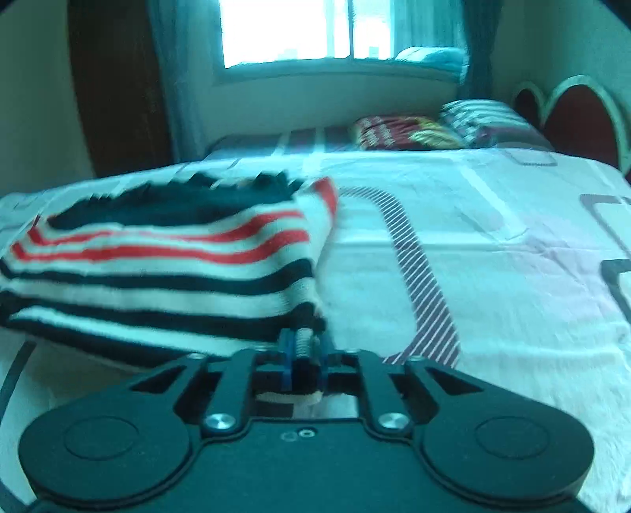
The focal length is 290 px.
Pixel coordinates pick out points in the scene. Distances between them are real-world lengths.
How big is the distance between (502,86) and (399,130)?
1.028m

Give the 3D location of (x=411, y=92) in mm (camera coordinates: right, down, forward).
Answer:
(638, -1118, 1532)

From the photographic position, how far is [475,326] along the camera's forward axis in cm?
17.5

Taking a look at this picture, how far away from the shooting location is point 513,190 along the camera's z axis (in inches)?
13.02

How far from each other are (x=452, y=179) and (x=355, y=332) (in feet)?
0.970

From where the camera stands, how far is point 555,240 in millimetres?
246

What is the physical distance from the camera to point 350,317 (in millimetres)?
190

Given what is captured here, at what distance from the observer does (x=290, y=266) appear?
0.683 ft

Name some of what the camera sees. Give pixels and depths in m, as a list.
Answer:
- pale patterned bedsheet (492, 245): 0.241 m

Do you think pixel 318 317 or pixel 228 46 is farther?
pixel 228 46

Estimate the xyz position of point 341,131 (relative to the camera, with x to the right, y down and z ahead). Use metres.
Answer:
(0.192, -0.854, 1.658)

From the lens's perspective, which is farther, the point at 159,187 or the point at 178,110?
the point at 178,110

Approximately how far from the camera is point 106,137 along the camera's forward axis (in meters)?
1.684

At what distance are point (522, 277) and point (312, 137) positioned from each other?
1585mm

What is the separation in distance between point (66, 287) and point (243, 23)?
199.9cm

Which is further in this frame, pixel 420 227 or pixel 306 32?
pixel 306 32

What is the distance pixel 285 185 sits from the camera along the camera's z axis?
1.069ft

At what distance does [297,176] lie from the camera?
14.81 inches
